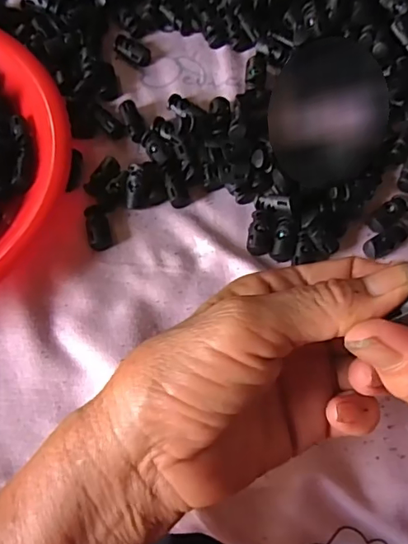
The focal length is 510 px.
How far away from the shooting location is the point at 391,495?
25.6cm

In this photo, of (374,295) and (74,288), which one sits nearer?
(374,295)

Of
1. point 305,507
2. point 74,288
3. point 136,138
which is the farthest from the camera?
point 136,138

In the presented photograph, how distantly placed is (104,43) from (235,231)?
0.177m

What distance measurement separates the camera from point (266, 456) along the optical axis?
0.643ft

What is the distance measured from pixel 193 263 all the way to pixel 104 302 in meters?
0.059

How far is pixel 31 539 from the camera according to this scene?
0.551 feet

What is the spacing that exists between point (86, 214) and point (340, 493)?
0.717 ft

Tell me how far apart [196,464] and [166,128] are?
0.785 ft

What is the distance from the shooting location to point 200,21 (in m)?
0.392

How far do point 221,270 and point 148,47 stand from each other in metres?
0.185

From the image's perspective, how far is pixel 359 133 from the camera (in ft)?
1.143

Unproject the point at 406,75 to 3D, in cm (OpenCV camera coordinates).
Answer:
(13.4, -12.8, 35.8)

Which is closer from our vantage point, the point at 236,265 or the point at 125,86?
the point at 236,265

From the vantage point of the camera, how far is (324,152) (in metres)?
0.330

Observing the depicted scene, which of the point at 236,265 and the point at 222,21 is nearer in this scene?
the point at 236,265

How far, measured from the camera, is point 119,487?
0.172 meters

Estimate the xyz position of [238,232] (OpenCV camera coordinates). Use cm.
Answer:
(2.1, -2.3, 32.2)

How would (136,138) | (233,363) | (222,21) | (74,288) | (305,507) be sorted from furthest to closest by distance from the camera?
(222,21) > (136,138) > (74,288) > (305,507) > (233,363)

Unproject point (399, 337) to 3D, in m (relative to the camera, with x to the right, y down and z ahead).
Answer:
(0.062, 0.021, 0.161)

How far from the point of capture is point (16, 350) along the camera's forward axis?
28.7 cm

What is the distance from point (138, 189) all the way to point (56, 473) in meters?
0.195

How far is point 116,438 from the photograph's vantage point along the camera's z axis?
0.169 metres
